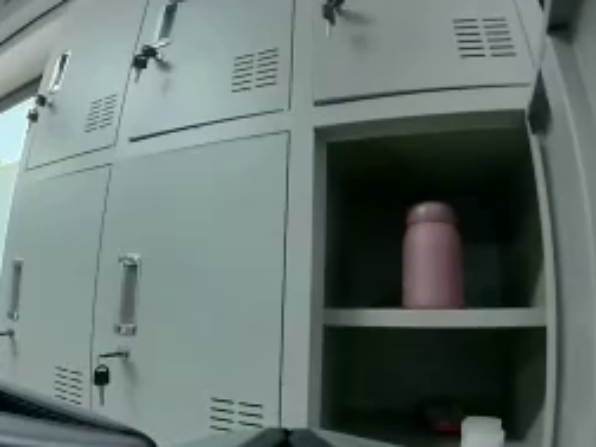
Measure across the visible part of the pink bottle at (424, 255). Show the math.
Real size ≈ 7.3 cm
Endpoints: (403, 255), (462, 255)
Apparent size = 462 − 403 = 59 px
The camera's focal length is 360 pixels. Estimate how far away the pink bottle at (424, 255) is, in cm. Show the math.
Depth = focal length × real size / apparent size = 360 × 7.3 / 59 = 44.5 cm
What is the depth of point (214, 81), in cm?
47.6
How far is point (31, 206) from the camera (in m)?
0.577
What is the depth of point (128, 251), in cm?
47.3
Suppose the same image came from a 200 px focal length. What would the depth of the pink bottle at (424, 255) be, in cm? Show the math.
Depth = focal length × real size / apparent size = 200 × 7.3 / 59 = 24.7 cm
